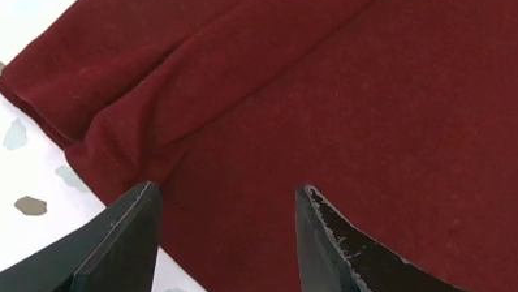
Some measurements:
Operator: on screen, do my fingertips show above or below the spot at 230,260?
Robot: above
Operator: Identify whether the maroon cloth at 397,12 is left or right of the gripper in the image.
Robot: right
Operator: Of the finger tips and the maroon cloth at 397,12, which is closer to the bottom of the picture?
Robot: the finger tips
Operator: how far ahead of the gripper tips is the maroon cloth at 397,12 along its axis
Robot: 3.8 in
